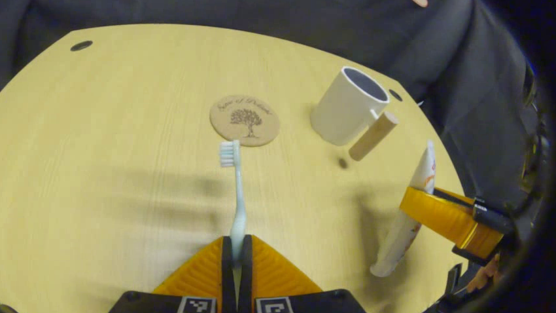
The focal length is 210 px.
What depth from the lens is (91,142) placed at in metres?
0.18

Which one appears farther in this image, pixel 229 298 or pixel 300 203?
pixel 300 203

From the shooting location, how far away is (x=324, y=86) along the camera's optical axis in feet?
1.43

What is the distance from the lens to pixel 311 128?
12.90 inches

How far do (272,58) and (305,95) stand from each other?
0.15 meters

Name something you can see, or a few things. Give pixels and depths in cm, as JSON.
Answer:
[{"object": "round cork coaster", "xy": [244, 119], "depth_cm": 28.5}, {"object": "wooden desktop", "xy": [94, 164], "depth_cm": 16.6}, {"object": "pale blue toothbrush", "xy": [239, 220], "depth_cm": 14.6}]

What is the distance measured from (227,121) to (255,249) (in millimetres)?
198

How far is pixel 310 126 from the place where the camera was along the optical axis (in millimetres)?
330

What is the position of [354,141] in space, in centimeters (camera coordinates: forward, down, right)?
(34.2, -2.9, 13.3)

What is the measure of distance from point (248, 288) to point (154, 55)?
1.445 ft

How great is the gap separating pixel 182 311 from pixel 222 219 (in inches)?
5.86

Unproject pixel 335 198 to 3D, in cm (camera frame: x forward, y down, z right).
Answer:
(26.6, 6.1, 7.8)

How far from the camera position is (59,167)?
0.462 ft

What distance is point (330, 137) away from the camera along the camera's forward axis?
31.2 cm

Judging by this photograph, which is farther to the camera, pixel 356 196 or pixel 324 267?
pixel 356 196

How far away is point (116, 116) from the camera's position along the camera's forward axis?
211mm

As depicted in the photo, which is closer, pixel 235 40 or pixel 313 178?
pixel 313 178

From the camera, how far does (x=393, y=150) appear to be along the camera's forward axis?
0.39 meters
